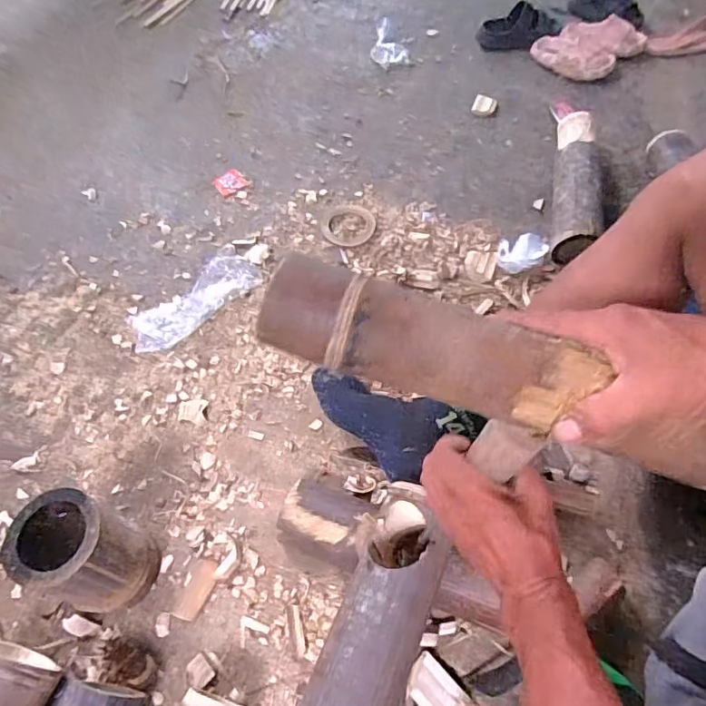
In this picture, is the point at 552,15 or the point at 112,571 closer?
the point at 112,571

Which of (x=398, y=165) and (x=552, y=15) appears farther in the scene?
(x=552, y=15)

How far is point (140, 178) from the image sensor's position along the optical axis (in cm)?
101.4

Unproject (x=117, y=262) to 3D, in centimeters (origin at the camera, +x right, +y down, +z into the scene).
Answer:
(-41.1, -15.8, 88.7)

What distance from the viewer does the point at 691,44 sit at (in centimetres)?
105.5

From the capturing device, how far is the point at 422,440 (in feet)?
1.88

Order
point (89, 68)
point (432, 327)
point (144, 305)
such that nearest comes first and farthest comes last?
point (432, 327)
point (144, 305)
point (89, 68)

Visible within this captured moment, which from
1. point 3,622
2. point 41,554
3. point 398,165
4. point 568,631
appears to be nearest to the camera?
point 568,631

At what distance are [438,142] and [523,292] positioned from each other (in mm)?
402

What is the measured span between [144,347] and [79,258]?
0.25 metres

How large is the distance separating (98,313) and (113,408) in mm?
190

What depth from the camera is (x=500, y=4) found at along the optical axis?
4.320 ft

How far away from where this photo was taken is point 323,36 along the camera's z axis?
4.082ft

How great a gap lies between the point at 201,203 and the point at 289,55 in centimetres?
53.6

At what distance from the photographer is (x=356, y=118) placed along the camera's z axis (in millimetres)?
1048

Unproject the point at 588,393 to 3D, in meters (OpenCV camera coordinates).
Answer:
(0.148, 0.025, 0.319)

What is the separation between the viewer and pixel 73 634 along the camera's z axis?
57.3 centimetres

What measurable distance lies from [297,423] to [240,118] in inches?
27.37

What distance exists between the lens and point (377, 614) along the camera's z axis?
473mm

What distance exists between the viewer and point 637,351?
316 mm

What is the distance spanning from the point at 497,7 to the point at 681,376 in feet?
4.47

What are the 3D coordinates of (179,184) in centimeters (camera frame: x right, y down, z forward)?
(-33.5, -32.5, 98.0)

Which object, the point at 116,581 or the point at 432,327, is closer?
the point at 432,327
